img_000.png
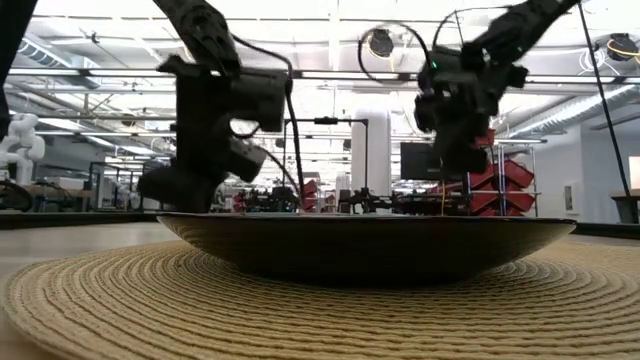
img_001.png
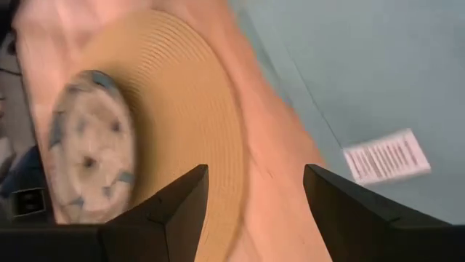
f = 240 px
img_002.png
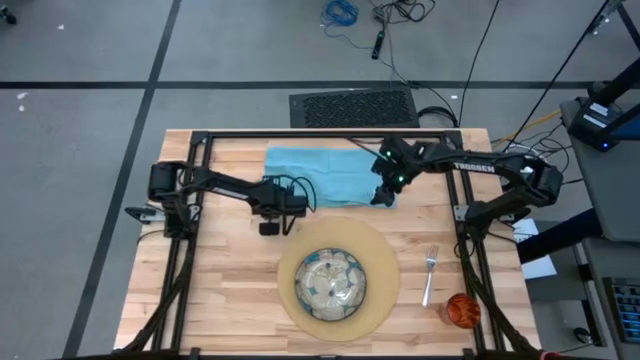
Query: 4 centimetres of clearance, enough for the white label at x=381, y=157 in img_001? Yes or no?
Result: yes
